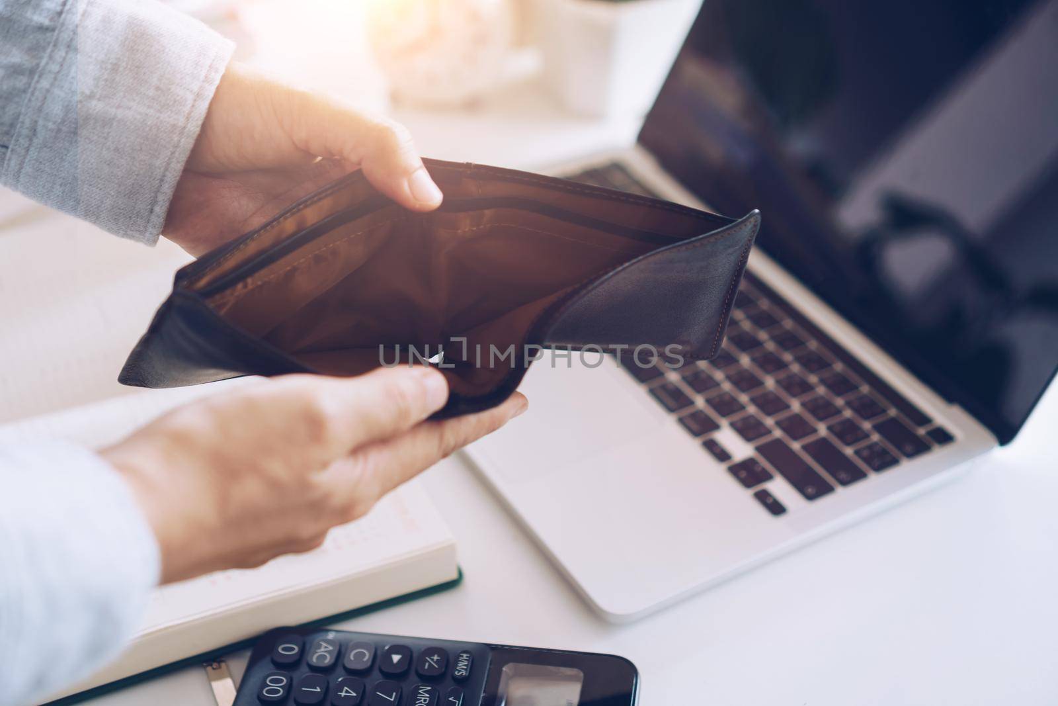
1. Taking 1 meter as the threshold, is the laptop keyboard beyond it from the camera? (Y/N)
N
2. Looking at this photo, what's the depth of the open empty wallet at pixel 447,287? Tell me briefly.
About 0.433 meters from the camera.
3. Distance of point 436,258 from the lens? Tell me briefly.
The camera is 0.433 meters from point 436,258.
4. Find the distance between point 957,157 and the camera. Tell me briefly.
Estimated at 0.493 meters.
